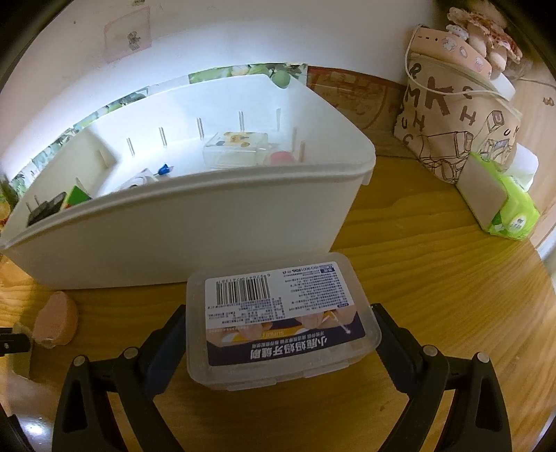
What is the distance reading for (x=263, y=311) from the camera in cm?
9.4

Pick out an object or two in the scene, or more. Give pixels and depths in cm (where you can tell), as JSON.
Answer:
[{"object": "clear floss box", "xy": [281, 320]}, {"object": "black plug", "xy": [43, 210]}, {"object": "clear case", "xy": [236, 149]}, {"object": "bin", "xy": [195, 222], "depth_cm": 8.8}]

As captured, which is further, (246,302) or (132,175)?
(132,175)

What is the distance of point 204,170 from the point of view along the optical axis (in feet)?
0.723

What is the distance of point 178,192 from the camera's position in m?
0.071

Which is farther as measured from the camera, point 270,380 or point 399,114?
point 399,114

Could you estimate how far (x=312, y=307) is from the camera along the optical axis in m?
0.095

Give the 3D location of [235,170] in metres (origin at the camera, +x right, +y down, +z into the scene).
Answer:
(-0.016, -0.026, 0.071)

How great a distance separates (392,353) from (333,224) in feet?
0.228

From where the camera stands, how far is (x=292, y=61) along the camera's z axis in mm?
203

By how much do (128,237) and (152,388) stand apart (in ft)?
0.232

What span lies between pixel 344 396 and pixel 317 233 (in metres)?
0.095

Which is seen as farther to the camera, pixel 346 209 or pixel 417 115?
pixel 417 115

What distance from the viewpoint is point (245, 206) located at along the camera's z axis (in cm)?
8.5

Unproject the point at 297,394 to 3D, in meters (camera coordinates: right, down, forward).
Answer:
(0.009, 0.083, 0.099)

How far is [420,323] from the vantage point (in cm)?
12.1

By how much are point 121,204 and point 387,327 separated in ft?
0.413

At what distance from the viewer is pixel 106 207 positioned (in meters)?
0.067
